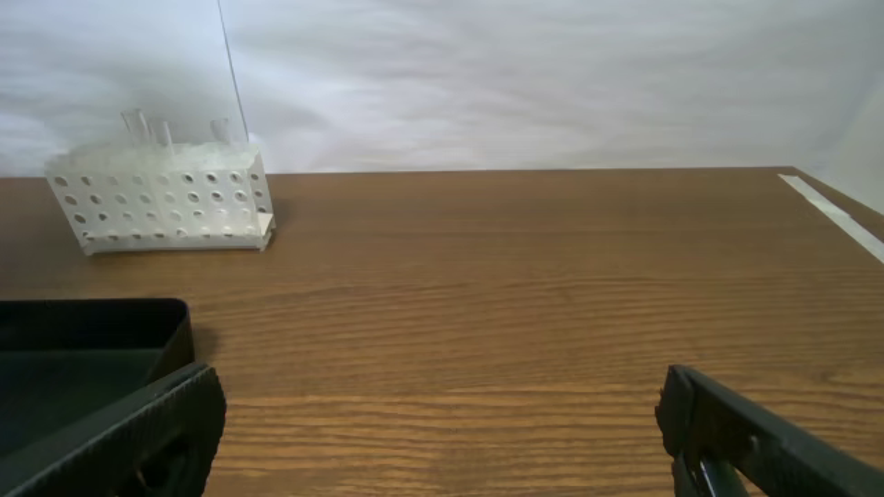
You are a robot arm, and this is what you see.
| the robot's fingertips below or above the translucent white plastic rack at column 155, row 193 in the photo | Below. |
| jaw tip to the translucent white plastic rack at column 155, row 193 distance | 426 millimeters. |
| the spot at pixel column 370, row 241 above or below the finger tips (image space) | Above. |
